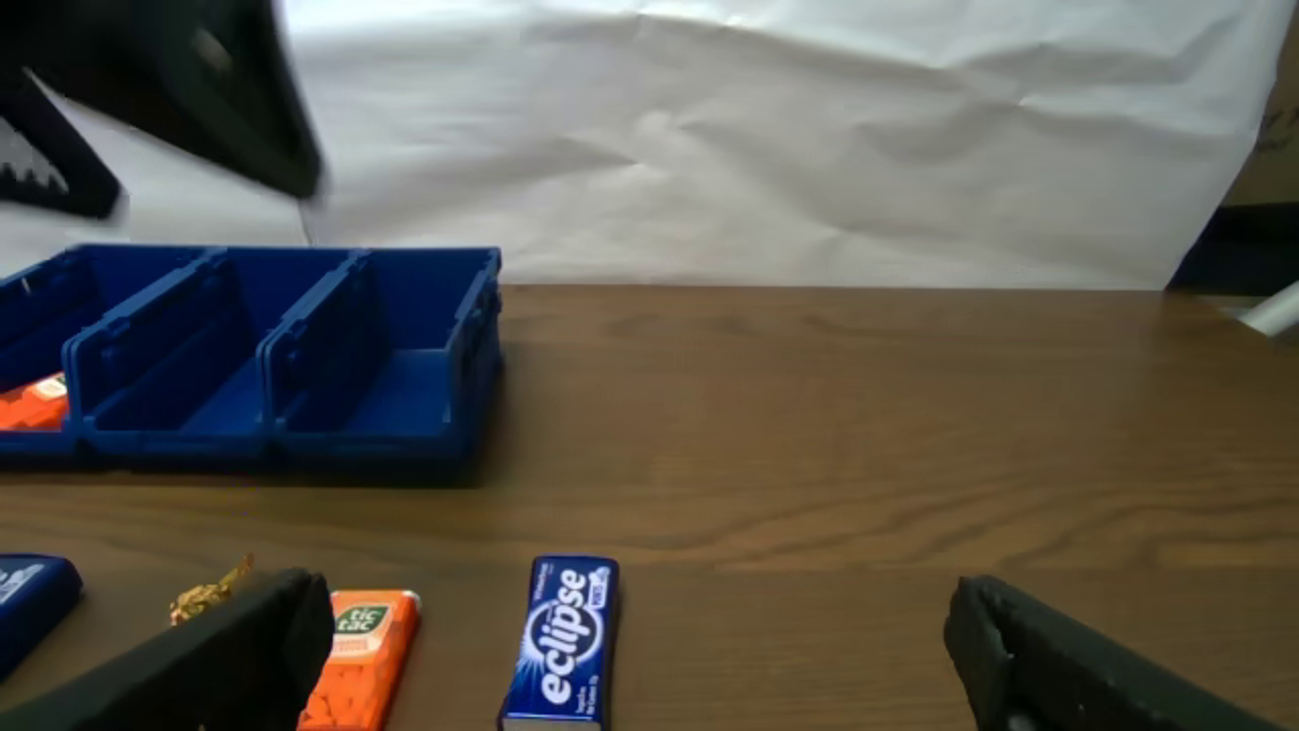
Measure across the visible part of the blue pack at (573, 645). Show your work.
Real span: about 3.4 cm
Edges: (522, 641), (611, 648)
Span in the image = sqrt((611 - 522)^2 + (648 - 641)^2) = 89 px
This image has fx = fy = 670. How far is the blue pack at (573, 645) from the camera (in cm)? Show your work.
Depth = focal length * real span / span in the image = 670 * 3.4 / 89 = 25.6 cm
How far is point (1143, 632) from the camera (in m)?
0.29
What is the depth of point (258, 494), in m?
0.36
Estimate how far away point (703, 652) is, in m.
0.28
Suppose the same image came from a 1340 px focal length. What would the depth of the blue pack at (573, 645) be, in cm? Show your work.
Depth = focal length * real span / span in the image = 1340 * 3.4 / 89 = 51.2 cm
